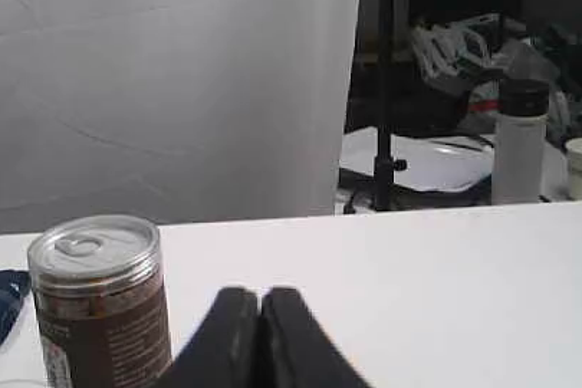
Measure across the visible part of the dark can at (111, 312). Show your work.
True span ~ 7.1 cm
Edges: (38, 320), (166, 307)
Span in the image = sqrt((166 - 38)**2 + (320 - 307)**2) = 129 px
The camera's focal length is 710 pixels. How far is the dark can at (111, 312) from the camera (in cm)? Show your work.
Distance = focal length * true span / span in the image = 710 * 7.1 / 129 = 39.1 cm
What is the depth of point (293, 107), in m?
1.059
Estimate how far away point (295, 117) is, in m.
1.065
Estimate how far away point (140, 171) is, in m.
1.083
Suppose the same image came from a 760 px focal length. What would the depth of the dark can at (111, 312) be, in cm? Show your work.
Distance = focal length * true span / span in the image = 760 * 7.1 / 129 = 41.8 cm
